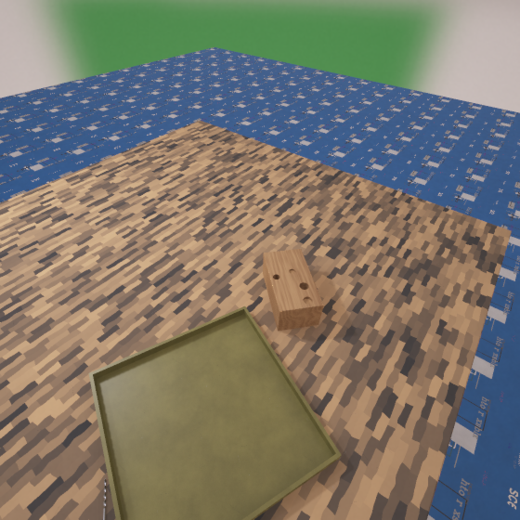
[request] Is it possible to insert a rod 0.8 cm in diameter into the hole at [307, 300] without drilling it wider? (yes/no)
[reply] yes
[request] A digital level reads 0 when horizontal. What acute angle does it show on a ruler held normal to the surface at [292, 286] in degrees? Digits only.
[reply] 90
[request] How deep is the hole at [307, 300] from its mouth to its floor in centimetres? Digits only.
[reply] 0.6
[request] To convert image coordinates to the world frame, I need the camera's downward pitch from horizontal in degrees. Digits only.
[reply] 45
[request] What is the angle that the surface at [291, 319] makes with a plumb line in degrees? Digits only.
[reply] 0
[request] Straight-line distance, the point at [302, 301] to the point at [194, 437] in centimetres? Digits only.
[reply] 27.5
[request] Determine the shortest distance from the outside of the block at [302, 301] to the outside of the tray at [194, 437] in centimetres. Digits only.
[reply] 3.4
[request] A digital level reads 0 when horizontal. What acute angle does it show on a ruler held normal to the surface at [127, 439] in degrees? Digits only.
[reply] 90
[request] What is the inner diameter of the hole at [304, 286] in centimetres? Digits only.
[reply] 1.8
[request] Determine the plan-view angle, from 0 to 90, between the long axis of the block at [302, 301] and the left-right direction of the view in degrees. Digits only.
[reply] 80
